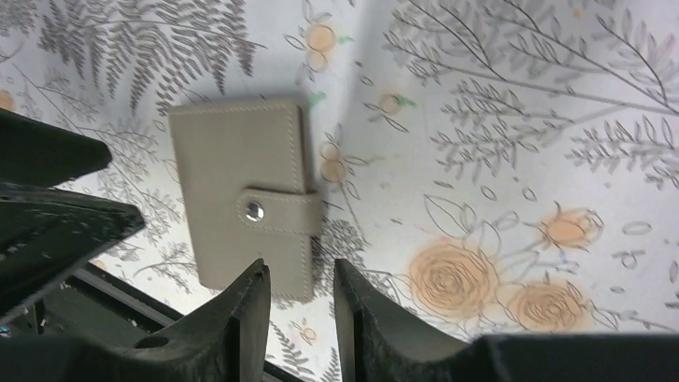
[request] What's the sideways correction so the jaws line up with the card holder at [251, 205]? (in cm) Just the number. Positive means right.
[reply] -2.5
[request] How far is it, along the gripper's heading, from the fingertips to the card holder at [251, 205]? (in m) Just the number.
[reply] 0.052
